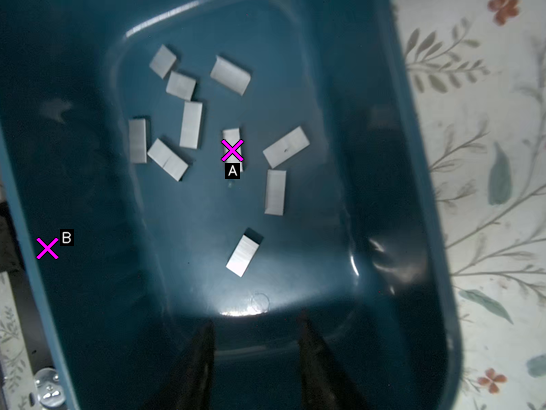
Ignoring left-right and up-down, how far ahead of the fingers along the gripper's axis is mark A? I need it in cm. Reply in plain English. Estimated 8.3 cm.
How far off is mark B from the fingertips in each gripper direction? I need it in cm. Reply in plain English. The fingertips need to go 9.5 cm left, 2.1 cm up and 2.5 cm forward.
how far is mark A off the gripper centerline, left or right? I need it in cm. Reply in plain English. Roughly 1.4 cm left.
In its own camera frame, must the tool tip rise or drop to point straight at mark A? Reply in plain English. In the picture, up.
